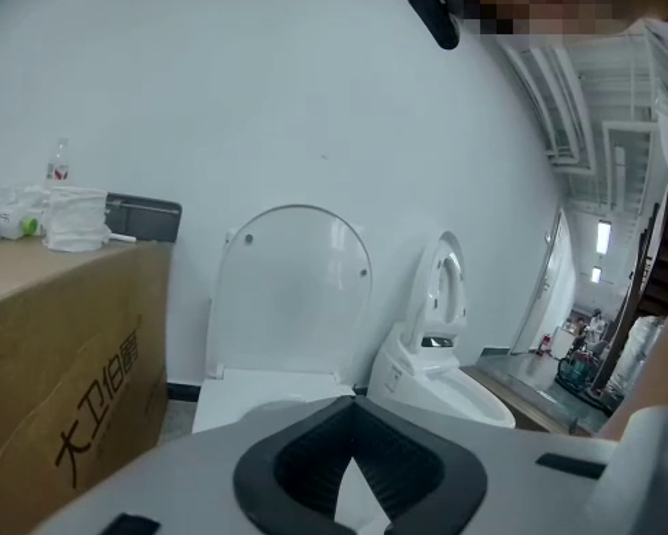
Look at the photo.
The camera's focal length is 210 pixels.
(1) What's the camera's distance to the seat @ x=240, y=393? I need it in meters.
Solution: About 0.357 m from the camera.
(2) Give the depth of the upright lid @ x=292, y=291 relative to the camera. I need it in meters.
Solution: It's 0.449 m away.
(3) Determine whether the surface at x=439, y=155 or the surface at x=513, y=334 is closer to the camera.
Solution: Should be the surface at x=439, y=155.
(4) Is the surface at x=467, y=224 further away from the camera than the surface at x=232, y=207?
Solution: yes
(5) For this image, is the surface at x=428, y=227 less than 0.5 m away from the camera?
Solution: no
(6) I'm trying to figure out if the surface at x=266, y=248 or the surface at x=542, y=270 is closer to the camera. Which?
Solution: The closer one is the surface at x=266, y=248.
